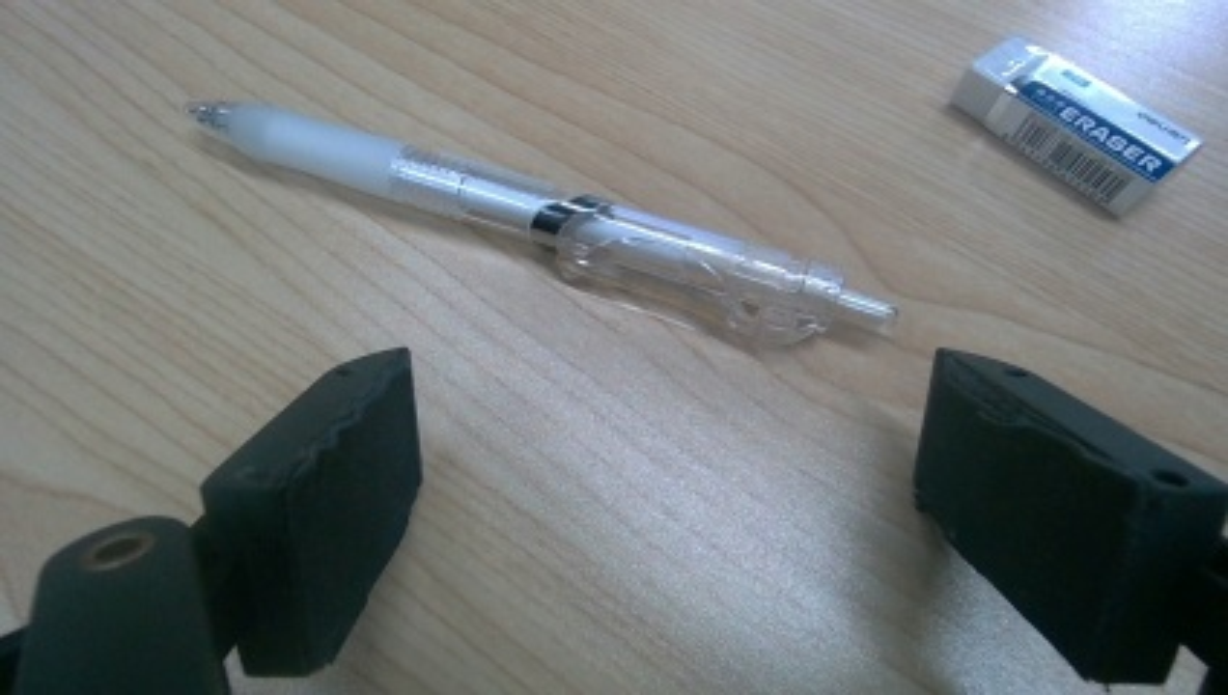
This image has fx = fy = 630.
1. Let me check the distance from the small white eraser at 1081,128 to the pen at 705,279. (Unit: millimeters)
84 mm.
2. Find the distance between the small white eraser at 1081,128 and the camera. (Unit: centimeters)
12.5 cm.
